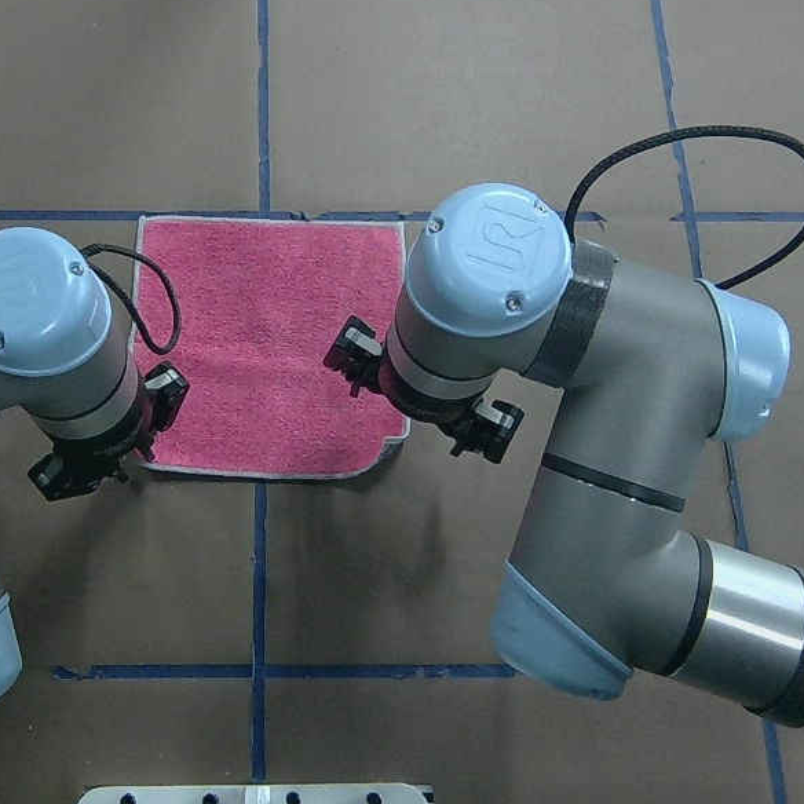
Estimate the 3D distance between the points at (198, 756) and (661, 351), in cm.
47.8
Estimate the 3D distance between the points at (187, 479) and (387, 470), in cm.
16.8
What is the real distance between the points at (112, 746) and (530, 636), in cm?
39.2
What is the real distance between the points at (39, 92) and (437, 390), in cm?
55.0
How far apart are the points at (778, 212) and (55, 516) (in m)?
0.710
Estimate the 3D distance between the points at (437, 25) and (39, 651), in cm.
69.7
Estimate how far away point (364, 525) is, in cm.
79.6
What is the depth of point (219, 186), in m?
0.905
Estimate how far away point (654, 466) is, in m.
0.478
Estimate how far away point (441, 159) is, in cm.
92.2
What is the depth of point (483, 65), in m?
0.962
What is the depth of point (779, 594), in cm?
47.5
